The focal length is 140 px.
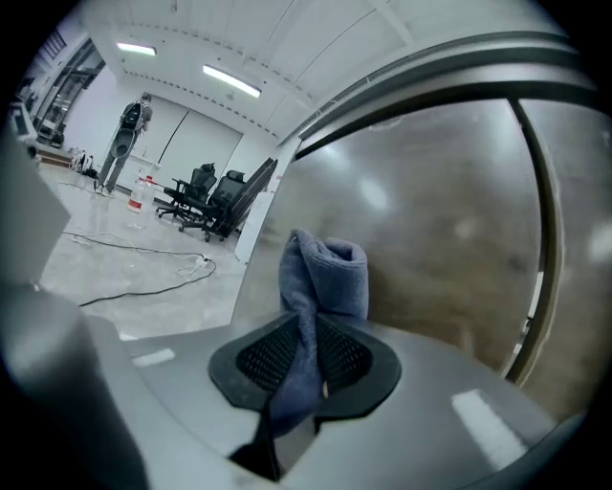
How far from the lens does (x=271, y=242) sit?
24.3cm

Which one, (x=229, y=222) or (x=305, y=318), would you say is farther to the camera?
(x=229, y=222)

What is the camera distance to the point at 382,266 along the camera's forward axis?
0.288 feet

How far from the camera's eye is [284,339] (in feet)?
0.270

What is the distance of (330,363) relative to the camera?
0.263 ft

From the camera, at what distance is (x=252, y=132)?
111.83 inches

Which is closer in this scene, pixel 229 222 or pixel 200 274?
pixel 200 274

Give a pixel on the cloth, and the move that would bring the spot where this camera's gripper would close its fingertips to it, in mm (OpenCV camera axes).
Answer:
[324,273], offset (15, -32, -10)

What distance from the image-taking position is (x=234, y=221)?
219.5 cm

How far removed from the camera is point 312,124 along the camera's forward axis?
25.7 cm

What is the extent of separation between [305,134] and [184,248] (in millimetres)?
1400

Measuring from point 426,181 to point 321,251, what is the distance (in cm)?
8.9

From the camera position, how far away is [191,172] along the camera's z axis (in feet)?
8.027

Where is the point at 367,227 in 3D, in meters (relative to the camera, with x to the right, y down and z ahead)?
(0.042, -0.012, 0.106)

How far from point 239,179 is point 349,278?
2379 millimetres

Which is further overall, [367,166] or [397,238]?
[367,166]

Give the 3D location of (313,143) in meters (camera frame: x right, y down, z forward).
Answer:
(0.001, -0.194, 0.245)

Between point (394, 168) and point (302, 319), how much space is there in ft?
0.452
